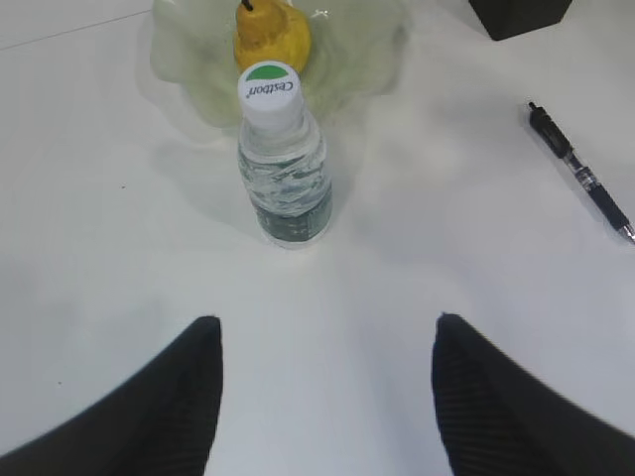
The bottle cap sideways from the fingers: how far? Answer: 1.1 inches left.
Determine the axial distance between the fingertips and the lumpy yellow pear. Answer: 12.6 inches.
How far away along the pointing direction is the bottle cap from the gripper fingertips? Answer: 5.7 inches.
